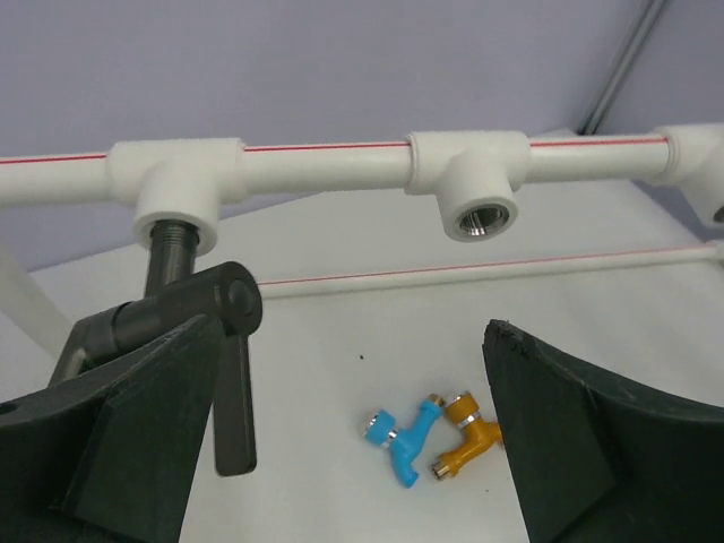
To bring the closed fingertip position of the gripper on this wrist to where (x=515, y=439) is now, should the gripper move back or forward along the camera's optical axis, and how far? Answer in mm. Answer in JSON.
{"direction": "back", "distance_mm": 28}

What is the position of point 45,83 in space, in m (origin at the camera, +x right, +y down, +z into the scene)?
(-0.344, -0.207, 0.476)

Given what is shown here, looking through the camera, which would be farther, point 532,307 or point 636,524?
point 532,307

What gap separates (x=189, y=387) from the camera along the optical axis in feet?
0.40

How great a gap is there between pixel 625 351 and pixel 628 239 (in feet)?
0.75

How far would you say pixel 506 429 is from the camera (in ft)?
0.42

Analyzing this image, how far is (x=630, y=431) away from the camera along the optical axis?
0.07 m

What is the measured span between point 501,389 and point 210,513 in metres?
0.45

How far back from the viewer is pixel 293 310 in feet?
2.06

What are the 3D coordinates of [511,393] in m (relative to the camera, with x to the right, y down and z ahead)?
(0.042, 0.033, 0.124)

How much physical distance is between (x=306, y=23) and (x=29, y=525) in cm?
59.9

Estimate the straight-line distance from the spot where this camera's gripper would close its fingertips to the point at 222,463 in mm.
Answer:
64

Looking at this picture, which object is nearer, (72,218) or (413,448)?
(413,448)

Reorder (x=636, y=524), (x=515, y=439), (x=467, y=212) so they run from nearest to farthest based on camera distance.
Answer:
(x=636, y=524), (x=515, y=439), (x=467, y=212)

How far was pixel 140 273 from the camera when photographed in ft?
2.15

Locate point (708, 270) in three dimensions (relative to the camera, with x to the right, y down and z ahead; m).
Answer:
(0.556, -0.005, 0.706)

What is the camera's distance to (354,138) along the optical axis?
726 millimetres

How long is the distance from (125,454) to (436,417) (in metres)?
0.48

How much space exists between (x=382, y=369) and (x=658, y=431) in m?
0.52

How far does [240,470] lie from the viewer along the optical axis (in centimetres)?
14.9

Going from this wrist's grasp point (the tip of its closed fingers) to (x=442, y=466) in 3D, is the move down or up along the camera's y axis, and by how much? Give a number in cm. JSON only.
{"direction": "down", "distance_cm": 19.4}

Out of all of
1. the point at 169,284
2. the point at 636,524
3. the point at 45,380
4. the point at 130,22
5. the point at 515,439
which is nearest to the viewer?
the point at 636,524

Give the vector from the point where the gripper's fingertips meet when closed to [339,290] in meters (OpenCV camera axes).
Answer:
(-0.031, 0.005, 0.499)

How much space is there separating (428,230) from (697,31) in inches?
21.56

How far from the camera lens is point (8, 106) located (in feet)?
1.57

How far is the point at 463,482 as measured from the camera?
496 mm
